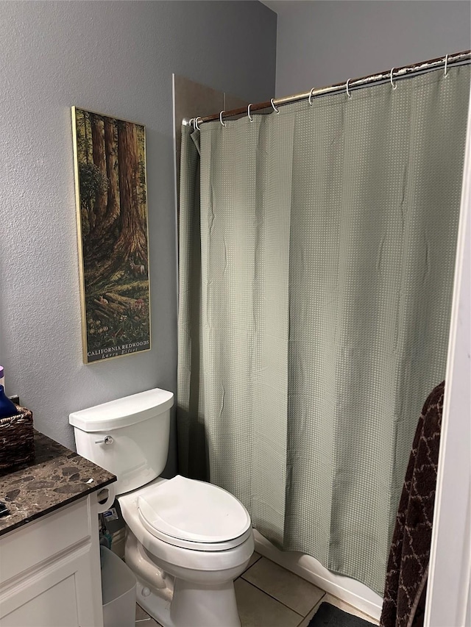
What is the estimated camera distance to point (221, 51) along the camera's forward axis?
2207 millimetres

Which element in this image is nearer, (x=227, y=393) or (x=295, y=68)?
(x=227, y=393)

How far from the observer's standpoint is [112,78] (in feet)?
5.88

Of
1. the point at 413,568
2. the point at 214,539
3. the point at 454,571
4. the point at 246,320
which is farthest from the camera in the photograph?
the point at 246,320

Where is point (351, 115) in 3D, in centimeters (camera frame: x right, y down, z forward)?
(39, -67, 154)

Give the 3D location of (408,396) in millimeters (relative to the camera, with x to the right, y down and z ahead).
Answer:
(573, 275, 1506)

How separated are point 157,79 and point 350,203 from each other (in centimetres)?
104

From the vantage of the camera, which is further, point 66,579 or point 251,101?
point 251,101

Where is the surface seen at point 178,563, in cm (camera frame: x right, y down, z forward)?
(-19, 84, 153)

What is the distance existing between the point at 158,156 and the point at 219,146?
10.9 inches

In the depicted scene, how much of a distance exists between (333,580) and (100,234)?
1690 millimetres

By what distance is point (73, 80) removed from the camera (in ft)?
5.48

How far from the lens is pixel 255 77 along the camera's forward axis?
2.41m

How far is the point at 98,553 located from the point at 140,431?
1.99 feet

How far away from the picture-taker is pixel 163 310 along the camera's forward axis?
2.11m

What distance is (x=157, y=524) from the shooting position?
1.59m

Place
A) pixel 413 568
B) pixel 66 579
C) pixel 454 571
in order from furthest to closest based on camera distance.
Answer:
pixel 66 579
pixel 413 568
pixel 454 571

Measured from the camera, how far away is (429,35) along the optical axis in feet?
6.49

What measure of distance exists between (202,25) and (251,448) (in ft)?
6.35

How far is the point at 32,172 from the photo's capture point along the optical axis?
1.59 meters

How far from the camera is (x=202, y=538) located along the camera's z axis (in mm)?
1518

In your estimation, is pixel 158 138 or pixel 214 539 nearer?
pixel 214 539

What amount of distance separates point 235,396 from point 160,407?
34 cm
